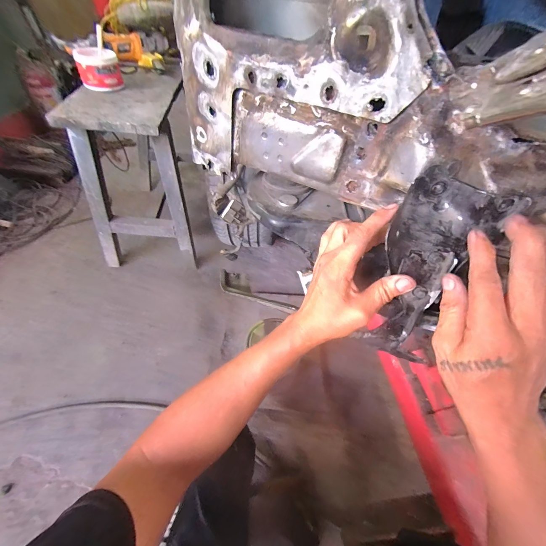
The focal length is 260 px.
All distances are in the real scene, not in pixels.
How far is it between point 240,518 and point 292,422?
1.105 ft

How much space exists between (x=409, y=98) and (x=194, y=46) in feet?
0.780

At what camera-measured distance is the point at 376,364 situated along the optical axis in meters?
0.878

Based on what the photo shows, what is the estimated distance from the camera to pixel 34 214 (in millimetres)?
1269

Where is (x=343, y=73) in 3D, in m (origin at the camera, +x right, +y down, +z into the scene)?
(0.064, -0.180, 0.234)

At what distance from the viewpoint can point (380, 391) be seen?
0.851 metres

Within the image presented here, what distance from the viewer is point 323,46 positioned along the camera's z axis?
23.3 centimetres

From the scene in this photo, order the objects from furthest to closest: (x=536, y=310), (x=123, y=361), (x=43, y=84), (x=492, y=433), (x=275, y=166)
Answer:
(x=43, y=84) > (x=123, y=361) > (x=275, y=166) > (x=492, y=433) > (x=536, y=310)

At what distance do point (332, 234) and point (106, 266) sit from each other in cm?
109.7

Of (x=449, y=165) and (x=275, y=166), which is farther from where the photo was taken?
(x=275, y=166)

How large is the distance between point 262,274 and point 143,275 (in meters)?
0.515

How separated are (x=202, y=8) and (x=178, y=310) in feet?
3.007

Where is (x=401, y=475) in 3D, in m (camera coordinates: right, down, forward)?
(0.372, 0.586, 0.750)

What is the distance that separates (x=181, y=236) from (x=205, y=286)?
231 mm

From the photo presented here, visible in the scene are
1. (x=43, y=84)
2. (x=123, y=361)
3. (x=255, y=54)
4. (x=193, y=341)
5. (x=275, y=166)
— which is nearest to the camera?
(x=255, y=54)

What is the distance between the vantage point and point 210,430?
293 millimetres

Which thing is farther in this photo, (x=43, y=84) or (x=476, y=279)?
(x=43, y=84)

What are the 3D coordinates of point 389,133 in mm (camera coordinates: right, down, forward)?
(110, -132, 245)

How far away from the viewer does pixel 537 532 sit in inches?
7.57

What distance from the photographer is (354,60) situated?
22.8 cm

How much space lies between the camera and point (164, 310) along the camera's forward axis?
102.2cm

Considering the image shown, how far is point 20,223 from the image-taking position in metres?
1.216

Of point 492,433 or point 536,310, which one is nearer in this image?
point 536,310
